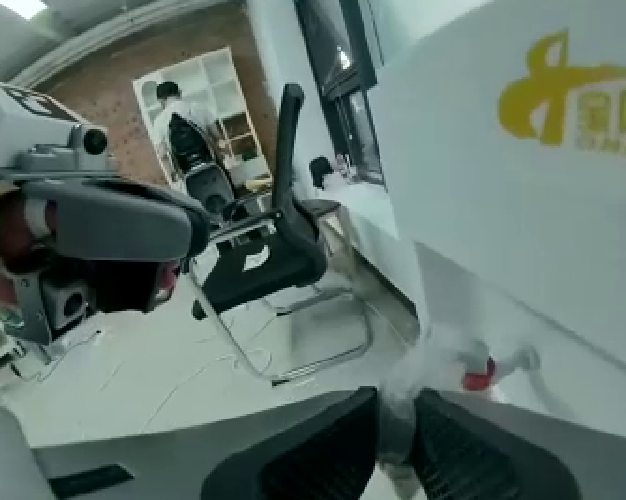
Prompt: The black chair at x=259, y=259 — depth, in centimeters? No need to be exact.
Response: 112 cm

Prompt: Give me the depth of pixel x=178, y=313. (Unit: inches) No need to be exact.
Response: 80 in

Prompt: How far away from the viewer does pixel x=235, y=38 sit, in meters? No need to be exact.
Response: 2.67 m

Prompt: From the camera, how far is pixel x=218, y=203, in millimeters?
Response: 2353 mm

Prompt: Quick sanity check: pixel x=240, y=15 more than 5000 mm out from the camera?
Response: nope

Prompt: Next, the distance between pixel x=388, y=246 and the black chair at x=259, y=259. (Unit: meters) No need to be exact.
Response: 0.53 m

